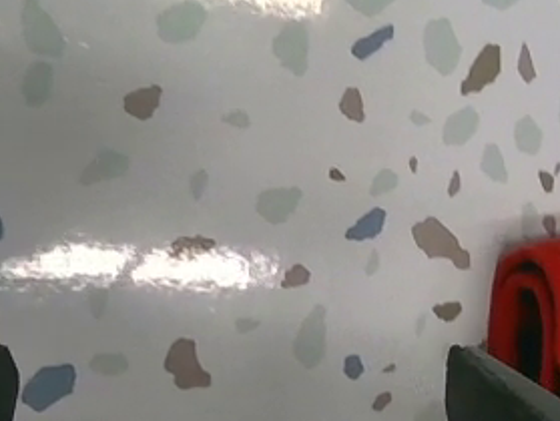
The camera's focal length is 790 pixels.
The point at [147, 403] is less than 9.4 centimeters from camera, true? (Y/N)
N
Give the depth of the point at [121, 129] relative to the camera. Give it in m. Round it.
0.21 meters
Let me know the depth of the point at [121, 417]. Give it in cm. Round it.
23 centimeters
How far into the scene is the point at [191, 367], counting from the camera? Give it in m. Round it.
0.23 meters
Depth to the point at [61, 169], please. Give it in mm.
202 millimeters
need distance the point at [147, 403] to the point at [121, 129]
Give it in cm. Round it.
8 centimeters
